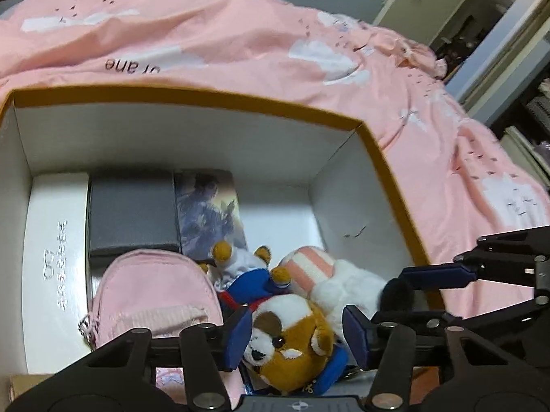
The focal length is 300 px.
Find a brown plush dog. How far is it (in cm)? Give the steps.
Position in the image: (290, 347)
Endpoints: (256, 309), (319, 373)
Span in the image = √((319 − 256)² + (373 − 309)²) = 90 px
Real span ≈ 5.9 cm
Distance = focal length × real span ÷ span in the image = 300 × 5.9 ÷ 90 = 19.7 cm
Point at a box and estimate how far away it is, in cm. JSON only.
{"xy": [312, 177], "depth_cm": 33.0}
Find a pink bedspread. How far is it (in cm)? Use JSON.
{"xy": [95, 24], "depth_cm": 26.6}
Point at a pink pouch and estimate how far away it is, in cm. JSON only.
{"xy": [147, 287], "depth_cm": 17.0}
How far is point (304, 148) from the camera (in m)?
0.277
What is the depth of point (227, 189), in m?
0.267
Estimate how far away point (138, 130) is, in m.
0.190
